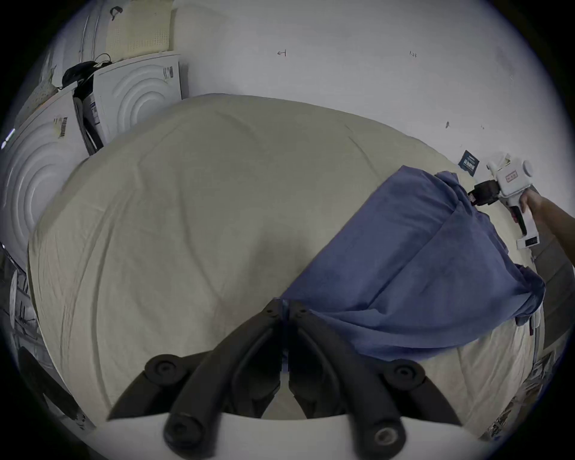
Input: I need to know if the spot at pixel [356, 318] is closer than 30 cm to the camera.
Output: yes
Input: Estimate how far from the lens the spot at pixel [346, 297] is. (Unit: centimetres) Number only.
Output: 13.0
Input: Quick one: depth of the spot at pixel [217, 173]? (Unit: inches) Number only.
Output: 8.2
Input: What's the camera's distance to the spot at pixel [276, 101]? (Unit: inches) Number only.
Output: 24.6
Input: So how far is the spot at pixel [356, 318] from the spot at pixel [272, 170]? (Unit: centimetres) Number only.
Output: 20.0
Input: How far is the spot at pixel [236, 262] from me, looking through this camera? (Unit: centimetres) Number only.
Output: 13.6
